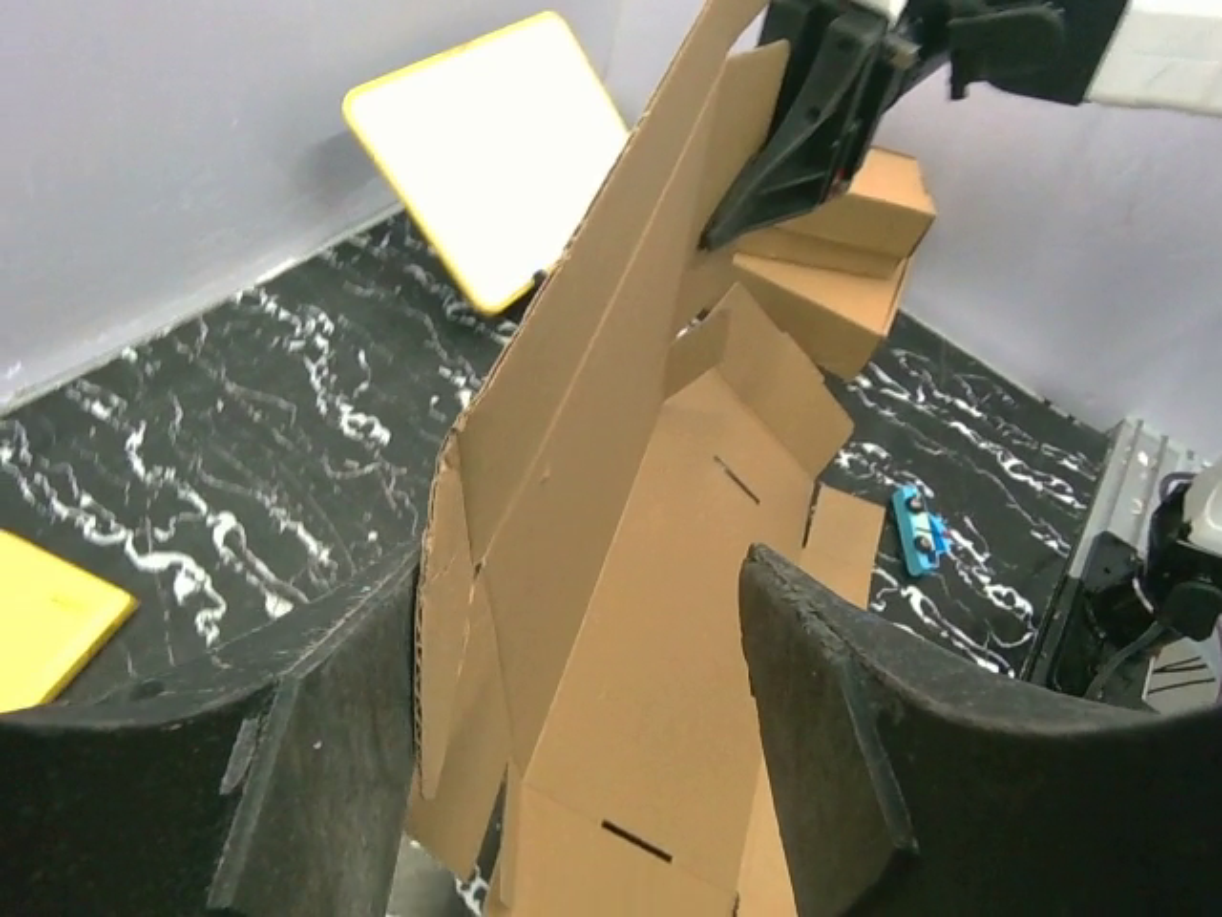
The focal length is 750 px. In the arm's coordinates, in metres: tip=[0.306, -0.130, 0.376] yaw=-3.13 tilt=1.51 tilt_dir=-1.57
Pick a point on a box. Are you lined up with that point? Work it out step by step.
Box: at (617, 644)
Where the gripper would land if it went straight down: (448, 859)
Error right in the image ≈ 0.079 m
Error up in the image ≈ 0.106 m
Image right, in the arm's axes = (cos(yaw), sin(yaw)) = (cos(-3.13), sin(-3.13)) = (-1.000, -0.012)
Image up, in the arm's axes = (-sin(yaw), cos(yaw)) = (0.012, -1.000)
Move = error right × image right + error up × image up = 0.079 × (-1.000, -0.012) + 0.106 × (0.012, -1.000) = (-0.078, -0.107) m
New position = tip + move = (0.306, -0.130) + (-0.078, -0.107) = (0.228, -0.237) m
Distance to move = √((-0.078)² + (-0.107)²) = 0.132 m
Lined up (within 0.02 m)? 0.132 ≥ 0.02, so no
